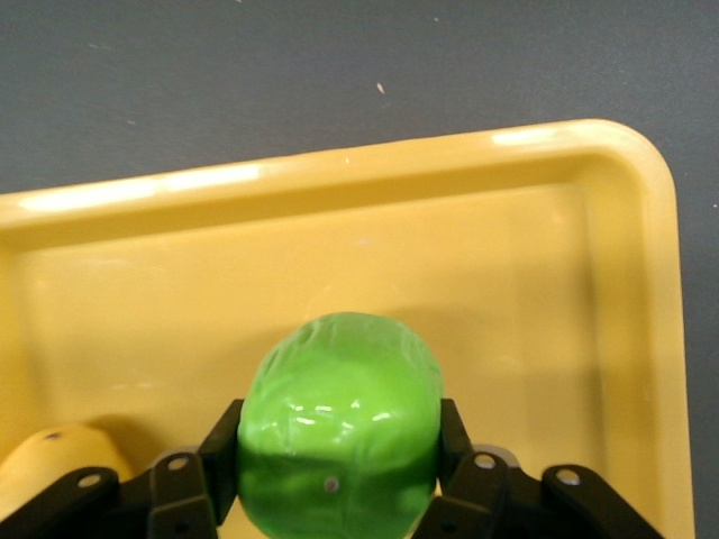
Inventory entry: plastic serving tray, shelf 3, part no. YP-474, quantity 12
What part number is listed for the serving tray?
YP-474
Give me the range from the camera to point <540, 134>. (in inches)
7.1 inches
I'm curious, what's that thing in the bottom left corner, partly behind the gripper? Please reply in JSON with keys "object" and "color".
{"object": "smooth rounded item with a small dark spot, only partly visible", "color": "yellow"}
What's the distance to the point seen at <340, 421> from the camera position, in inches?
4.8 inches
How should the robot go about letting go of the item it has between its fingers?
Lower it gently until it rests on a flat surface, then open the fingers slowly so it doesn't roll away.
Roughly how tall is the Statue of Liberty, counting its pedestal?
About 93 metres
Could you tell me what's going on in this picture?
A black two-fingered gripper holds a shiny green rounded object over a yellow tray on a dark grey surface, with a yellow rounded item at the lower left.
